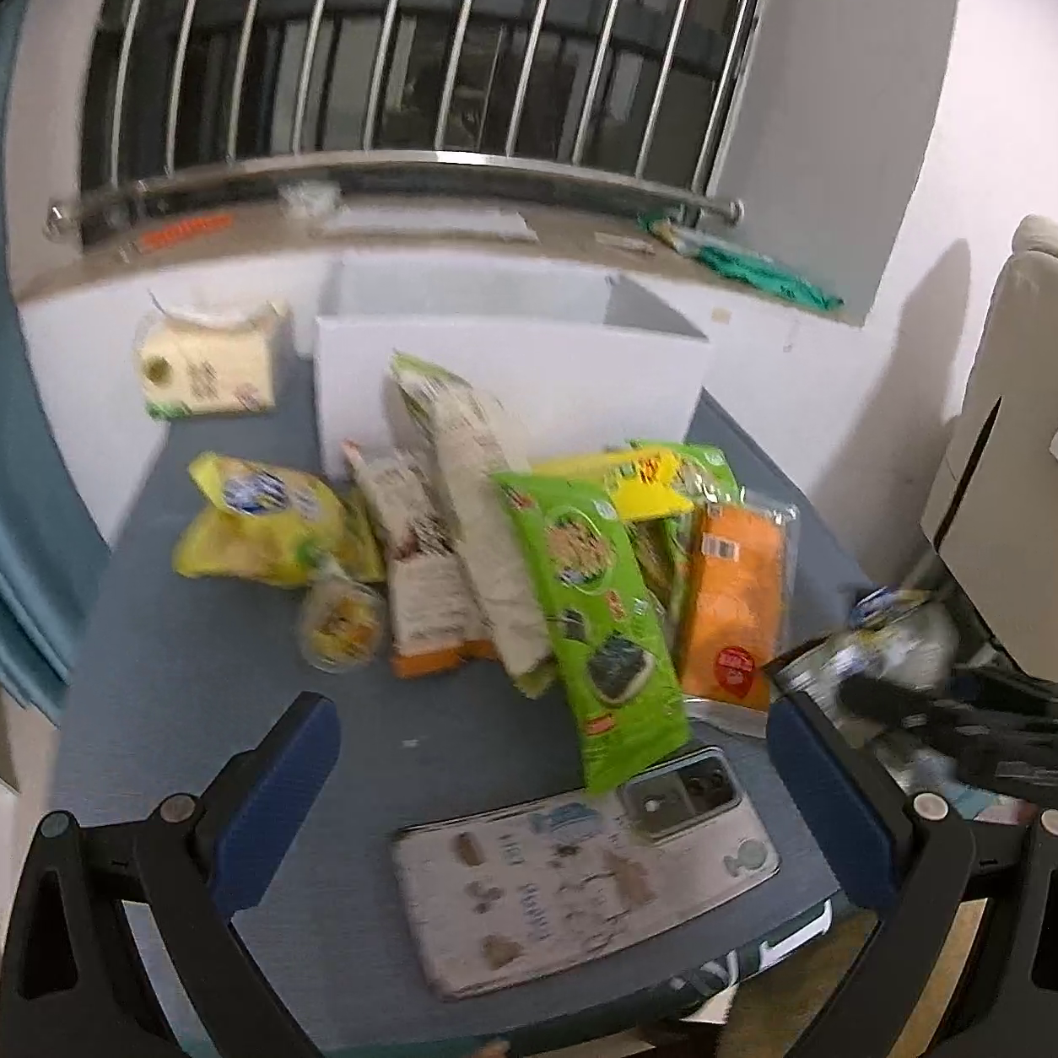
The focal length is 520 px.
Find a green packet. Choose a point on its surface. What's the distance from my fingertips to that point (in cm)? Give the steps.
Where the fingertips would meet: at (556, 680), depth ≈ 13.1 cm
Green packet: at (625, 698), depth ≈ 21.6 cm
Ahead = object depth - fingertip depth = 21.6 - 13.1 = 8.5 cm
Right of the fingertips ≈ 2.9 cm
Down from the fingertips ≈ 3.1 cm
Straight-line distance = √(ahead² + right² + down²) = √(8.5² + 2.9² + 3.1²) = 9.5 cm
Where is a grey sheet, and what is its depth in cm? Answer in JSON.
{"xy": [185, 671], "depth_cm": 21.4}
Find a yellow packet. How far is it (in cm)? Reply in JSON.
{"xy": [639, 477], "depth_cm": 30.0}
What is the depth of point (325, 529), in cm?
25.9
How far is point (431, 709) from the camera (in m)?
0.24
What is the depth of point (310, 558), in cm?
24.1
